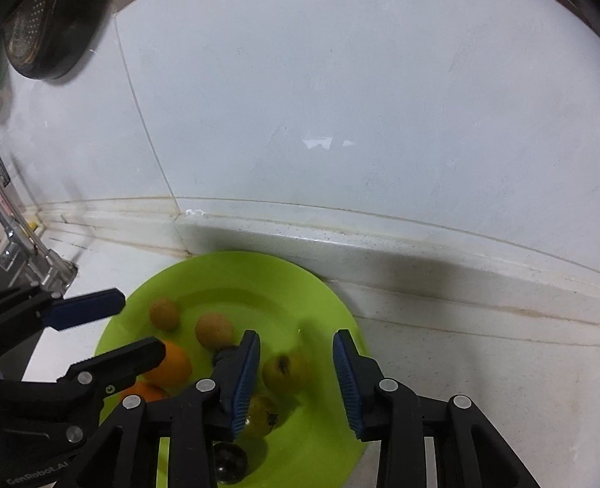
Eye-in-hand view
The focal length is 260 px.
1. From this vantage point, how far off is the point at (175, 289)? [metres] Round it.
About 0.20 m.
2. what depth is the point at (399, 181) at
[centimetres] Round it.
About 15 cm.
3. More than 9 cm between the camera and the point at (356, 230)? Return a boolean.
True
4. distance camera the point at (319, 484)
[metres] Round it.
About 0.09 m.
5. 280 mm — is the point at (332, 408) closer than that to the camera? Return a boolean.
True
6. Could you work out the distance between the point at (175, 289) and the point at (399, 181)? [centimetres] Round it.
About 19 cm.
